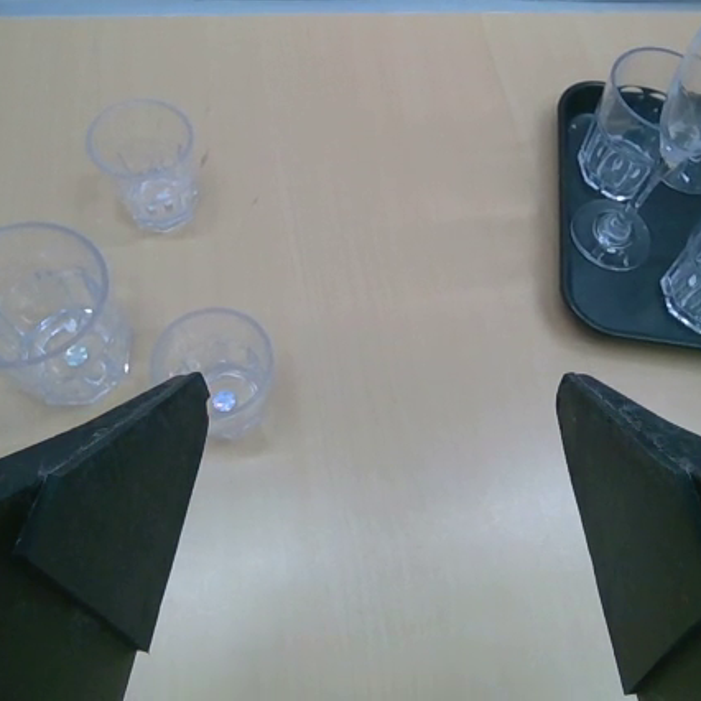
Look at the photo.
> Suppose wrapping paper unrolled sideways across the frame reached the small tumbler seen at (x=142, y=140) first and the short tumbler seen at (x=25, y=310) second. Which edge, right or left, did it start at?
right
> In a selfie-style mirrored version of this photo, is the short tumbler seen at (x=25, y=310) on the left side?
no
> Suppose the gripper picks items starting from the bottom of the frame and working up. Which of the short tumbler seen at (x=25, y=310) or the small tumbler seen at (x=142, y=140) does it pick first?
the short tumbler
